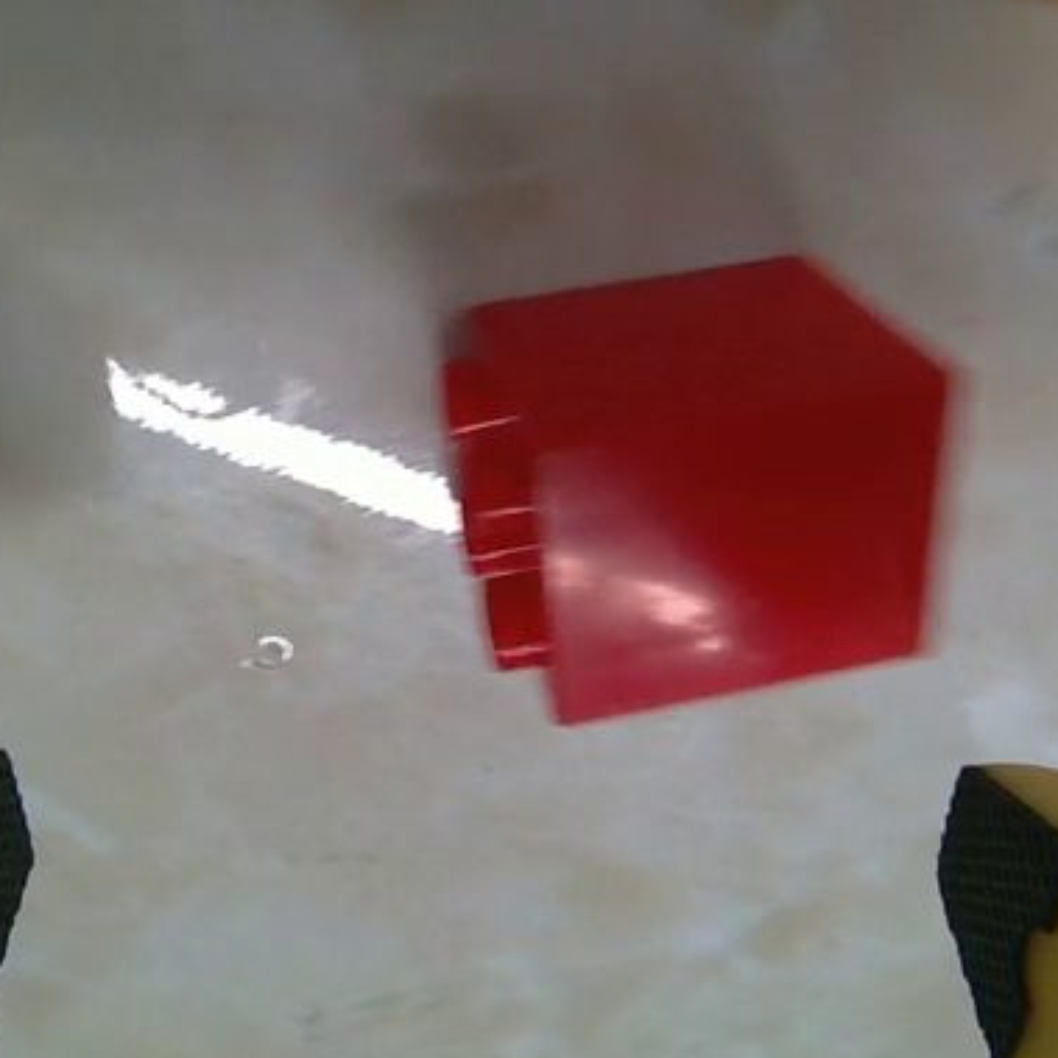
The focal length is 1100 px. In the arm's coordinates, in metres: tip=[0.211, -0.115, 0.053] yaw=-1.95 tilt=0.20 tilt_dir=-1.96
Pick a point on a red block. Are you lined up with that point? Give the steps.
Red block: at (702, 450)
Going straight down, the gripper lands at: (414, 548)
Offset right in the picture ~ 0.020 m
Offset up in the picture ~ 0.027 m
Picture right, in the arm's axes = (cos(yaw), sin(yaw)) = (cos(-1.95), sin(-1.95)) = (-0.370, -0.929)
Picture up, in the arm's axes = (-sin(yaw), cos(yaw)) = (0.929, -0.370)
Move = offset right * picture right + offset up * picture up = 0.020 * (-0.370, -0.929) + 0.027 * (0.929, -0.370) = (0.018, -0.029) m
Target = tip + move = (0.211, -0.115) + (0.018, -0.029) = (0.229, -0.144) m
Length of the move = sqrt(0.018**2 + (-0.029)**2) = 0.034 m
Lined up (within 0.02 m)? 0.034 >= 0.02, so no
